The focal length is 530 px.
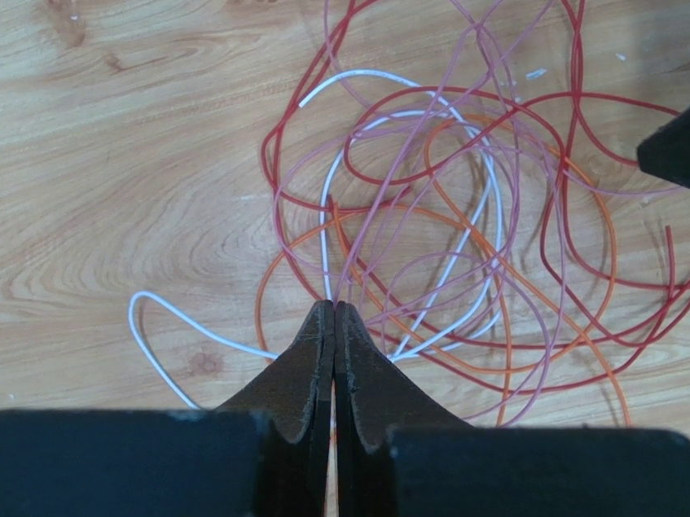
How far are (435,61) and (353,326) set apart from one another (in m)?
0.156

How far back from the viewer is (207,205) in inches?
9.39

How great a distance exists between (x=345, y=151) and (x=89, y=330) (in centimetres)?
14.5

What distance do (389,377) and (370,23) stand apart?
0.186m

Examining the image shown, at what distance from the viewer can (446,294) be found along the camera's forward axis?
0.796 ft

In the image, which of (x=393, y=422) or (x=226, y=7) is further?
(x=226, y=7)

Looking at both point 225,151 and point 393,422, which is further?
point 225,151

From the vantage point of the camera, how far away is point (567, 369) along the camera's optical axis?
0.808ft

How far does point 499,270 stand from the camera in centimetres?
24.1

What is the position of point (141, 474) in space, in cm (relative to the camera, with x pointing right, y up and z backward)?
(-1.2, -1.3, -3.1)

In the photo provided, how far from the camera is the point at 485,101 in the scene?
0.767 ft

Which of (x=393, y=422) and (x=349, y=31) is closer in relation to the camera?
(x=393, y=422)

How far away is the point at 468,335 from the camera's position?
245 millimetres

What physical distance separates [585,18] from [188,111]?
0.589ft

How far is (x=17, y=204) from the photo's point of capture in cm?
23.8

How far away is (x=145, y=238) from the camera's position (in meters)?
0.240

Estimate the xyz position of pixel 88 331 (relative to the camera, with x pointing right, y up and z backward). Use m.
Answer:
(-0.120, -0.034, -0.244)

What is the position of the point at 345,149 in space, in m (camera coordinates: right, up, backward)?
(0.000, 0.049, -0.236)

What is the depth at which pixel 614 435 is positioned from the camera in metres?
0.033

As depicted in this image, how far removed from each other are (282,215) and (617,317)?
6.32 inches

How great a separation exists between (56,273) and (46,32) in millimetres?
108
